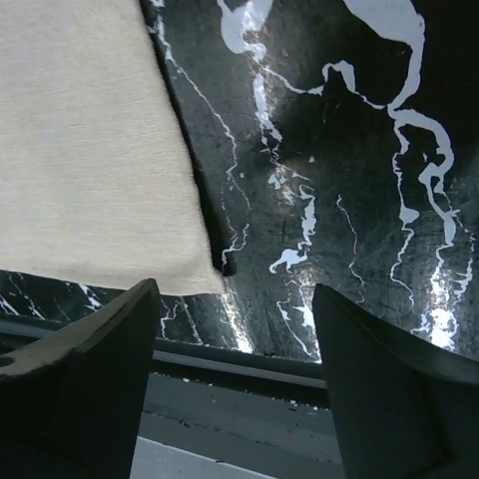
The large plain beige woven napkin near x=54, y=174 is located 133mm from the end effector's fingertips.
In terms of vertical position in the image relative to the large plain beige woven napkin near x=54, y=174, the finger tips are further down.
